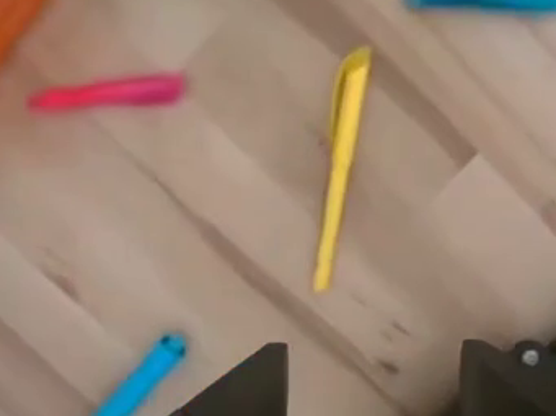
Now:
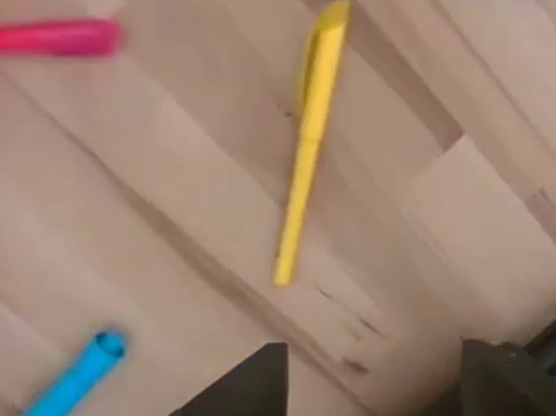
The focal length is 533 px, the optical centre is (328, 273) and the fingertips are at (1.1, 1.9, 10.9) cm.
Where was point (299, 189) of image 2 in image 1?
[333, 208]
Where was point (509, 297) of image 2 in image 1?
[528, 300]
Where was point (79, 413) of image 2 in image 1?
[145, 407]
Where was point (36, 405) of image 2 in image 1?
[110, 400]
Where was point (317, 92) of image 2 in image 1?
[345, 124]
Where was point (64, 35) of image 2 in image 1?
[140, 88]
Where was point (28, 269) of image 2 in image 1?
[109, 282]
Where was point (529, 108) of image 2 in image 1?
[534, 128]
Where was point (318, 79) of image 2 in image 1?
[346, 113]
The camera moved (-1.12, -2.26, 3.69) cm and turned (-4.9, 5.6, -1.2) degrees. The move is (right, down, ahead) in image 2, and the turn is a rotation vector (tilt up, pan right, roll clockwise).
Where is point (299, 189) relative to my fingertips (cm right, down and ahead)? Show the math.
Same point in image 1: (333, 208)
Lens distortion: small
Without the rotation = (333, 208) rotated by (4.9, -5.6, 1.2) degrees = (282, 160)
Parallax in y = 160 - 189 = -29 px
Pixels from centre = 160 - 273 = -113 px
Depth = (focal length * move down - pixels from centre * move ahead) / parallax = (533 * (-2.26) - (-113) * 3.69) / (-29) = (-1204.58 - (-416.97)) / (-29) = -787.61 / (-29) = 27.2 cm
Right of the camera = (x - centre x) * depth / focal length = (299 - 328) * 27.2 / 533 = -1.5 cm
Down from the camera = (y - centre y) * depth / focal length = (189 - 273) * 27.2 / 533 = -4.3 cm
From the fingertips = (right, down, depth) - fingertips = (-1.5, -4.3, 27.2) - (1.1, 1.9, 10.9) = (-2.6, -6.2, 16.3) cm
Between the fingers? no
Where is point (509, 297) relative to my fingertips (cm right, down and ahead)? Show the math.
Same point in image 1: (528, 300)
Lens distortion: small
Without the rotation = (528, 300) rotated by (4.9, -5.6, 1.2) degrees = (470, 258)
Parallax in x = 470 - 509 = -39 px
Pixels from centre = 470 - 328 = 142 px
Depth = (focal length * move right - pixels from centre * move ahead) / parallax = (533 * (-1.12) - 142 * 3.69) / (-39) = (-596.96 - 523.98) / (-39) = -1120.94 / (-39) = 28.7 cm
Right of the camera = (x - centre x) * depth / focal length = (509 - 328) * 28.7 / 533 = 9.7 cm
Down from the camera = (y - centre y) * depth / focal length = (297 - 273) * 28.7 / 533 = 1.3 cm
From the fingertips = (right, down, depth) - fingertips = (9.7, 1.3, 28.7) - (1.1, 1.9, 10.9) = (8.6, -0.6, 17.8) cm
Between the fingers? no
